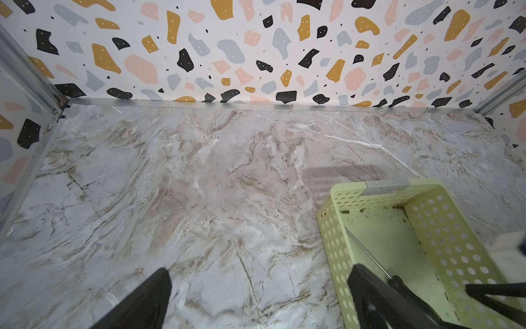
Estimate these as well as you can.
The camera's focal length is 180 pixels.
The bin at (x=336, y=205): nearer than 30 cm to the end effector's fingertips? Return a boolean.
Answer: True
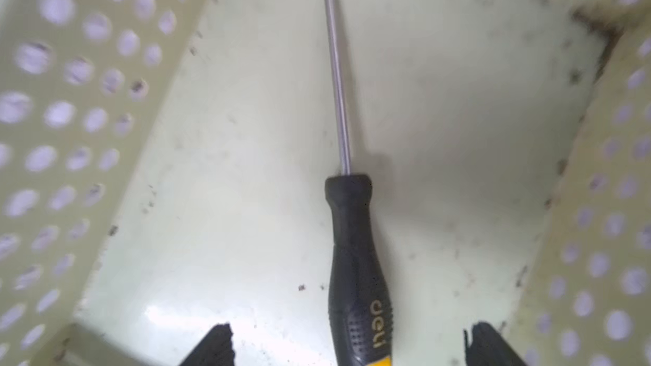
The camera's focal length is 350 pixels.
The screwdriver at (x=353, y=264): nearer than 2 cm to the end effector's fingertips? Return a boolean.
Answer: False
